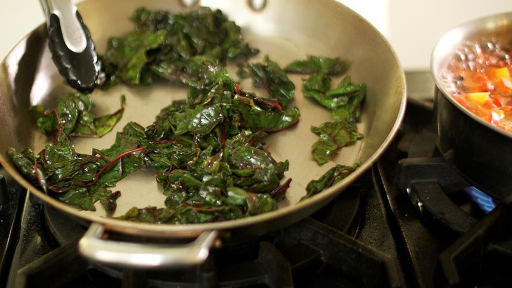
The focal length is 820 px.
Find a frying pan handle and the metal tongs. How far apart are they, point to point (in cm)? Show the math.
Frying pan handle: at (144, 250), depth ≈ 51.8 cm
Metal tongs: at (60, 17), depth ≈ 72.7 cm
Difference across the image ≈ 19.7 cm
Depth difference = 72.7 - 51.8 = 20.9 cm
Straight-line distance = sqrt(difference across the image^2 + depth difference^2) = sqrt(19.7^2 + 20.9^2) = 28.7 cm
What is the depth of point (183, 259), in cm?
51.6
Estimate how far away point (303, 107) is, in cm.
74.6
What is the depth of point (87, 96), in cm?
75.2
